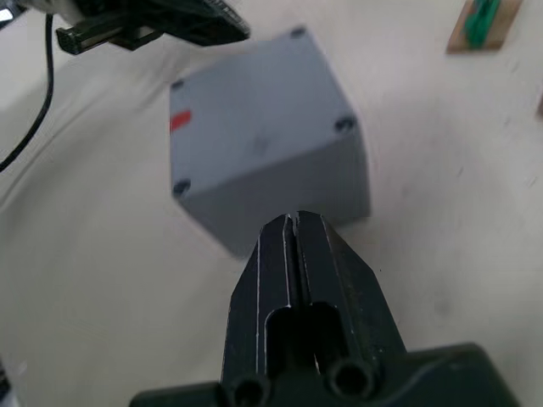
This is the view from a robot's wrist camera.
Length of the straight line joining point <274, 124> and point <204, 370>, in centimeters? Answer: 9.9
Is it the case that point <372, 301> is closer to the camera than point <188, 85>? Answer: yes
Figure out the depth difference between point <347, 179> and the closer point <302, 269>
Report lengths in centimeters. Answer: 4.0
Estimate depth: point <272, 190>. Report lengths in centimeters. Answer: 10.6
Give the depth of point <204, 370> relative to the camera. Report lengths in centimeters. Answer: 13.2
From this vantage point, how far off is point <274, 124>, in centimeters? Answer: 10.5
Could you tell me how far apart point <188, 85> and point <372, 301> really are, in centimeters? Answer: 11.2
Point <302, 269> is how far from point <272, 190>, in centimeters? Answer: 4.0
